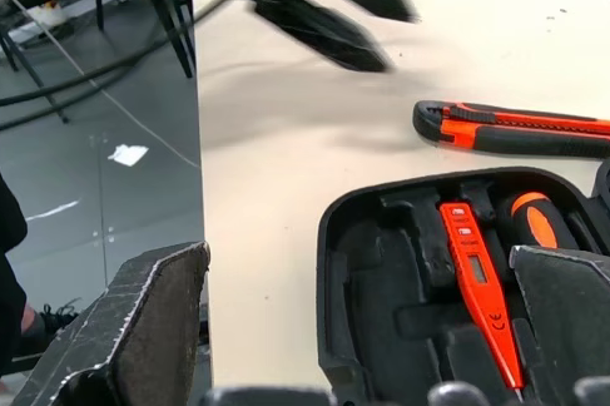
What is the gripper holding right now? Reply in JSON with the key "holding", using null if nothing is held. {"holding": null}
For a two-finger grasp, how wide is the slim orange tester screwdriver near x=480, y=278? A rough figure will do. 0.02 m.
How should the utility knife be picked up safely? Grip it by the handle and keep the blade fully retracted.
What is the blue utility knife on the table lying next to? The knife is orange and black, not blue; it's by the black tool case.
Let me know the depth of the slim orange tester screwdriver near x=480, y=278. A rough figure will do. 0.23 m.
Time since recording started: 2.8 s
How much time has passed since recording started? 2.8 seconds have passed since recording started.
